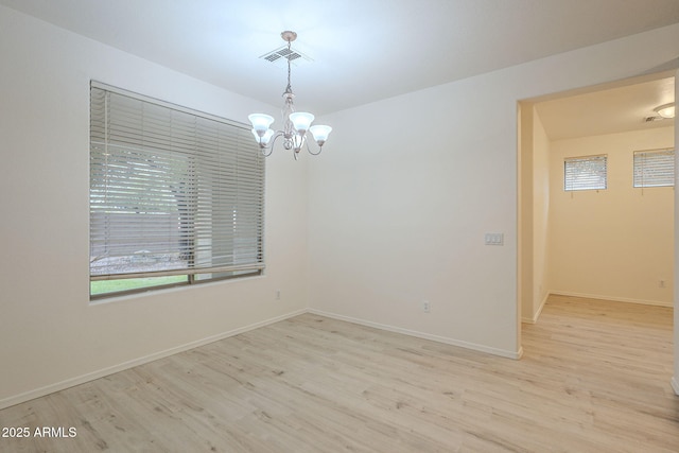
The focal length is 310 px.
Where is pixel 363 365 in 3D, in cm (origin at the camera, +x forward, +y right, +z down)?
(298, 23, 132)

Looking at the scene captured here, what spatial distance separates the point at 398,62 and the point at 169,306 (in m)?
3.37

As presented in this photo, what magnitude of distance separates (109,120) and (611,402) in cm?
476

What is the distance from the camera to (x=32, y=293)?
2.41 m

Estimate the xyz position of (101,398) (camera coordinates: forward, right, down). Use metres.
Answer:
(2.41, -1.84, 1.33)

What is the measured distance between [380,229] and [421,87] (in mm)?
1769

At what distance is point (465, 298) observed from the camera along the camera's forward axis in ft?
11.3

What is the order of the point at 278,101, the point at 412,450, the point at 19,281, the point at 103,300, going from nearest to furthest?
1. the point at 412,450
2. the point at 19,281
3. the point at 103,300
4. the point at 278,101

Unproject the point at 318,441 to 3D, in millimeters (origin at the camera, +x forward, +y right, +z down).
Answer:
(1930, -128, 1329)

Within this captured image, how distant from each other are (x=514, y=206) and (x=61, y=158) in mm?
4078

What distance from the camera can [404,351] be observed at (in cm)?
332

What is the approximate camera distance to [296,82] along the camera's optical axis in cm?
349

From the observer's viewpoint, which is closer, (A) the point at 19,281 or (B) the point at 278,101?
(A) the point at 19,281

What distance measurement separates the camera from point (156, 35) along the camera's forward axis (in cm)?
264

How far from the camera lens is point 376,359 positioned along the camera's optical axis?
123 inches

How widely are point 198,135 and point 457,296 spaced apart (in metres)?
3.42

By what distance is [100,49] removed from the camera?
2.75 m

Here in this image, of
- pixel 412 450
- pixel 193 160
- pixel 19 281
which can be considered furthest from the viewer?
pixel 193 160

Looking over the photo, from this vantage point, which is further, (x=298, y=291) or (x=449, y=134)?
(x=298, y=291)

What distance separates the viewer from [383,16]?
2379 mm

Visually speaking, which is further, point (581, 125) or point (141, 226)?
point (581, 125)

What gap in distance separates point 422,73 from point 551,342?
3324mm

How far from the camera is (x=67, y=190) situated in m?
2.57
